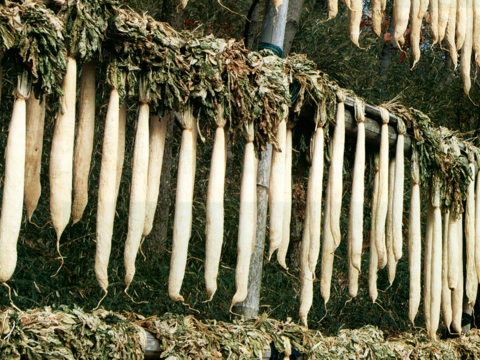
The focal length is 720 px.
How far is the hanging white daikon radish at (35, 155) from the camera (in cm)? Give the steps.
Endpoints: (35, 97), (29, 220)
Actual size ≈ 34.0 cm
Apparent size = sqrt((35 - 29)^2 + (220 - 97)^2) = 123 px
Distance = focal length * actual size / apparent size = 720 * 34.0 / 123 = 199.0 cm
